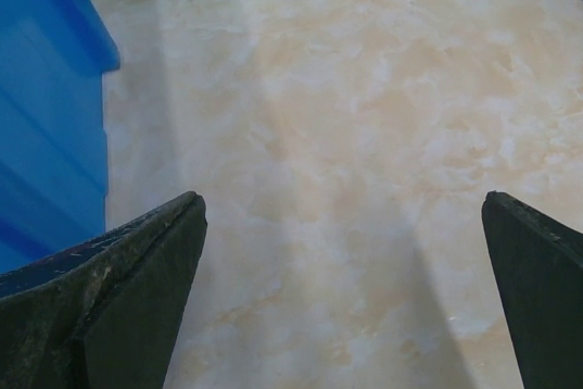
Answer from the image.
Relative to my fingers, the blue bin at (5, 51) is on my left.
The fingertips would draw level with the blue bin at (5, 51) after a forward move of 1.9 in.
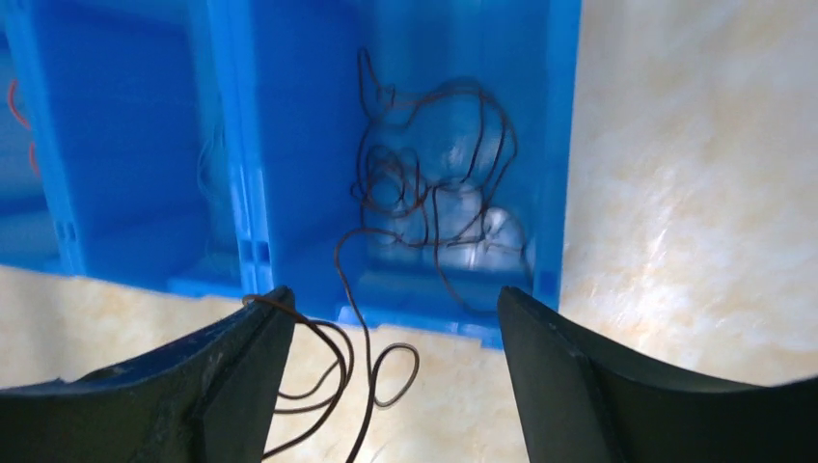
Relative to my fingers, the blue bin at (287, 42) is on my left.
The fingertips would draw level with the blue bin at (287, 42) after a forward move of 5.3 in.
